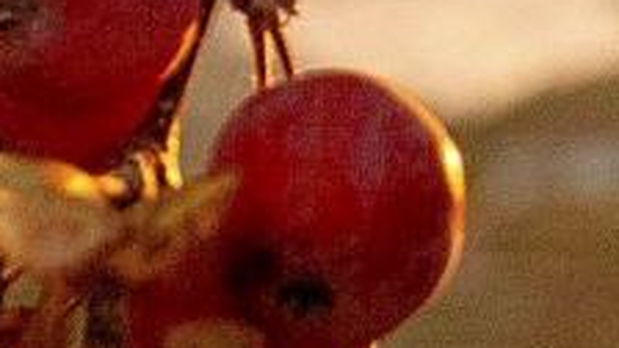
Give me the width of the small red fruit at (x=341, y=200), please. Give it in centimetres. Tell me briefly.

2.4 centimetres, roughly.

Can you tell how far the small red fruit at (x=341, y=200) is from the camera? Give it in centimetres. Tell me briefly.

Close to 47.1 centimetres.

